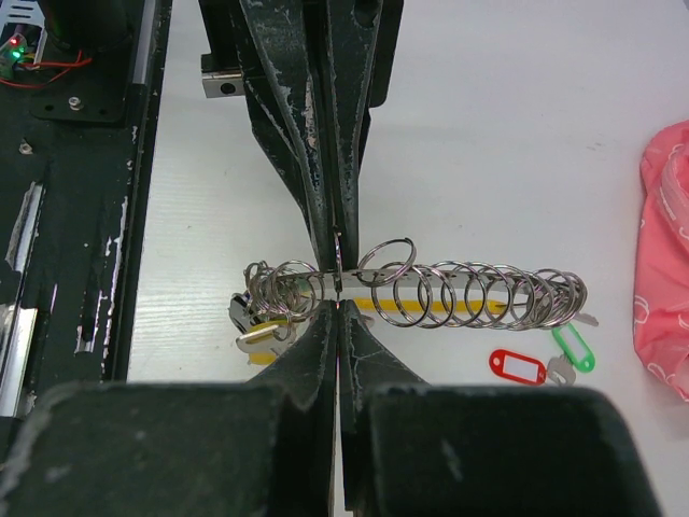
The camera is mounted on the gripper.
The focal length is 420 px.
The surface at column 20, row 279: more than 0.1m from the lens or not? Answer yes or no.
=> Yes
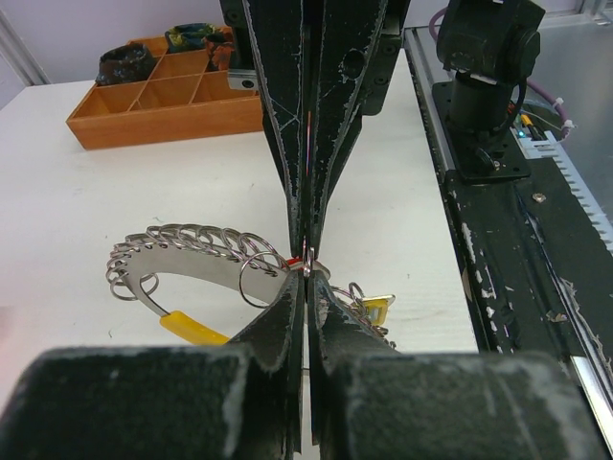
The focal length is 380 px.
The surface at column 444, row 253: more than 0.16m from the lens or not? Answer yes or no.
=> Yes
